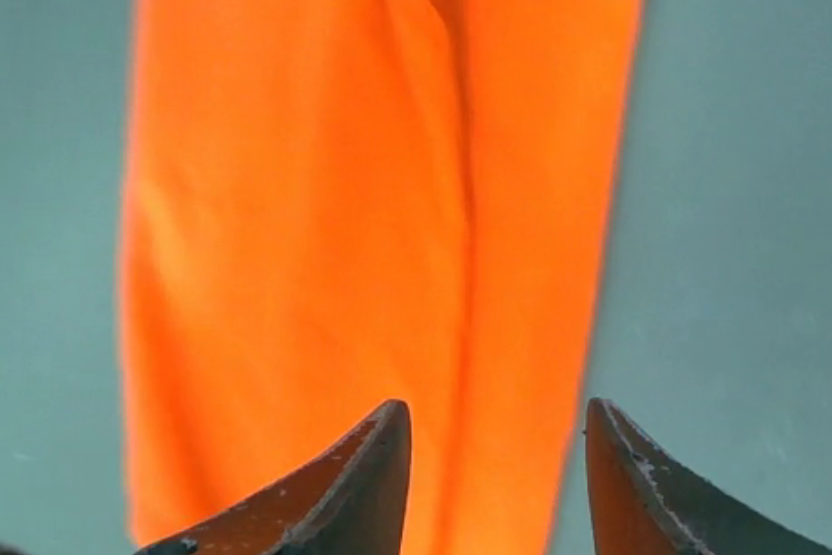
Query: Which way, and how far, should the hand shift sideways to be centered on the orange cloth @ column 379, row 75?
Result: Left 4.4 cm
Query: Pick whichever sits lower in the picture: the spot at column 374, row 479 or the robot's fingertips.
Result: The spot at column 374, row 479
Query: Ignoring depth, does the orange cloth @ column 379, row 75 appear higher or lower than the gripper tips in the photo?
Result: Higher
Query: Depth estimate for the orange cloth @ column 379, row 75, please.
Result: 25.2 cm
